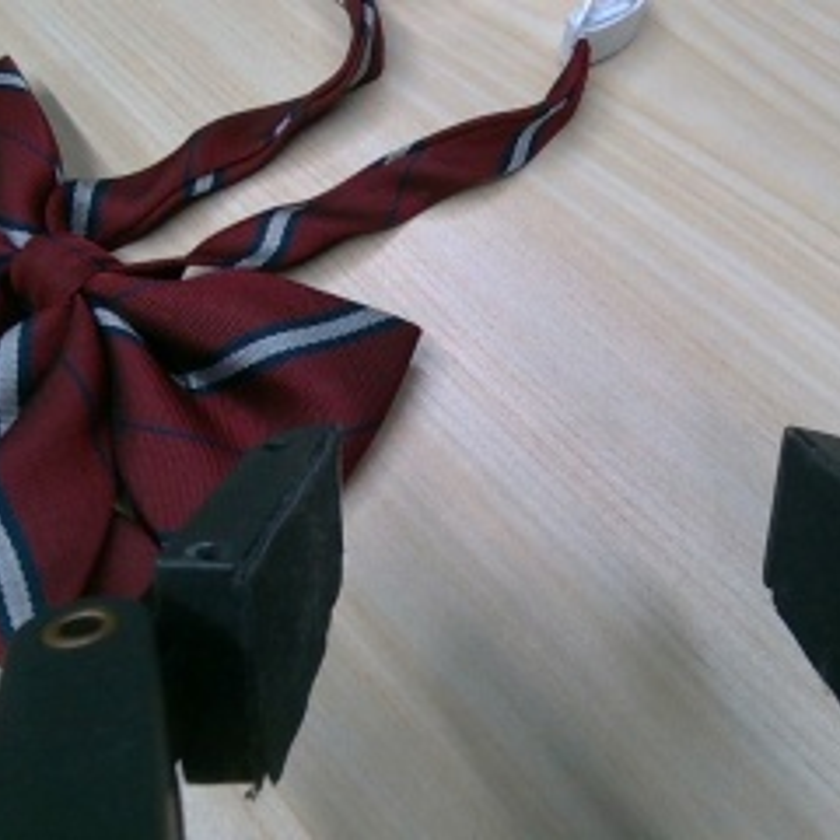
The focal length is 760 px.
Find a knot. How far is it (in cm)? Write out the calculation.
Location: (57, 260)
Edge pixels: (15, 295), (84, 241)
Size in pixels = sqrt((84 - 15)**2 + (295 - 241)**2) = 88 px
True size ~ 1.6 cm
Depth = focal length * true size / size in pixels = 760 * 1.6 / 88 = 13.8 cm
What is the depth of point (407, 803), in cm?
11.3
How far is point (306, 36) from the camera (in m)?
0.185
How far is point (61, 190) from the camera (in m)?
0.148
